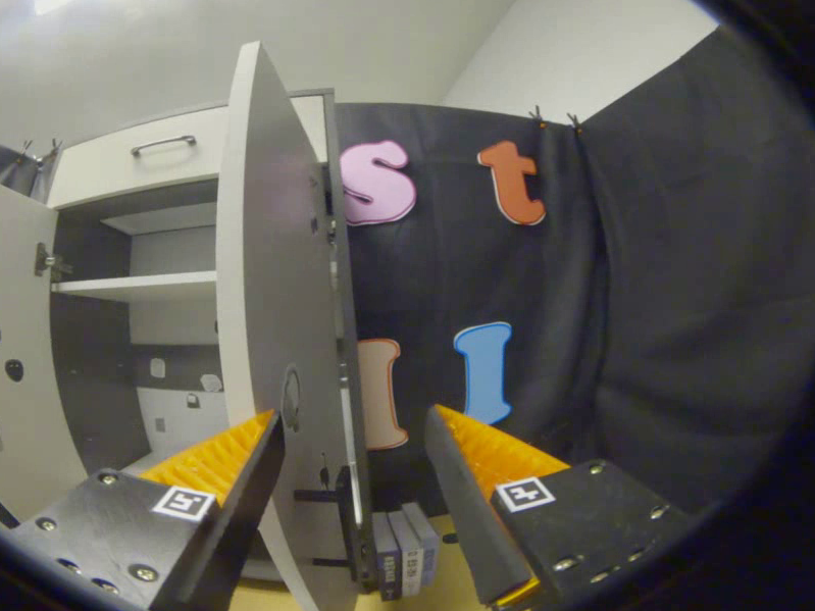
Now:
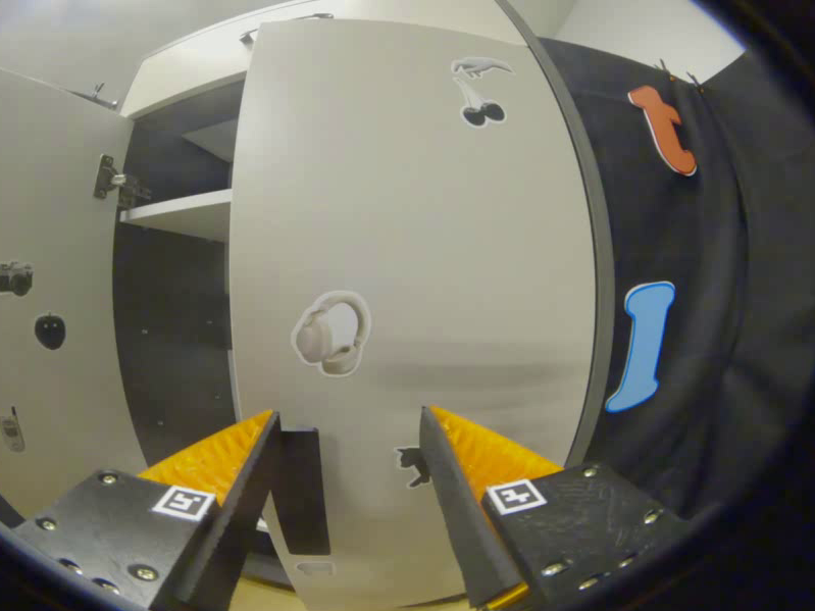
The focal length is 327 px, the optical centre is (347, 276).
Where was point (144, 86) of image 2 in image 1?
[63, 183]
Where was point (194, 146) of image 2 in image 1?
[108, 229]
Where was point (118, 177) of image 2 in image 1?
[50, 259]
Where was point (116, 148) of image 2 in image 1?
[47, 233]
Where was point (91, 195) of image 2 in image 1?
[32, 273]
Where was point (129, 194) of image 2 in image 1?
[57, 270]
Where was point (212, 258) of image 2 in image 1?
[119, 315]
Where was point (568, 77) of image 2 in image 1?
[418, 146]
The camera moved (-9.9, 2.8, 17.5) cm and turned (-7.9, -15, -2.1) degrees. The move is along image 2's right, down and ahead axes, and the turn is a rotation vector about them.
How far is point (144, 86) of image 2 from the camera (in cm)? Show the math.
Match in image 1: (63, 183)
Lens distortion: too large to triangulate
Depth ≈ 32.3 cm
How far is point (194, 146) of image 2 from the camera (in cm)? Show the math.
Match in image 1: (108, 229)
Lens distortion: too large to triangulate
Depth ≈ 48.2 cm
